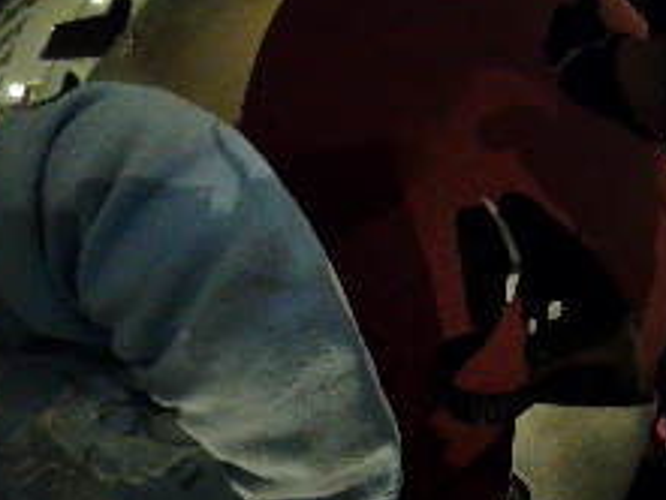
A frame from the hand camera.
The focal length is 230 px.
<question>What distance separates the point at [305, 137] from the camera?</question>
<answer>126 mm</answer>
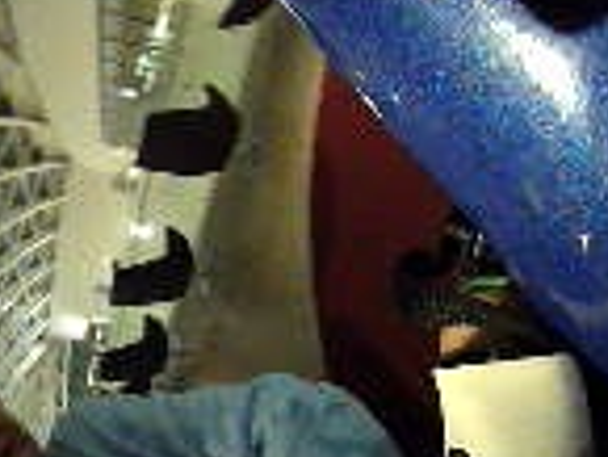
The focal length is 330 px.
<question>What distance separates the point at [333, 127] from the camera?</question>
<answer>453 mm</answer>
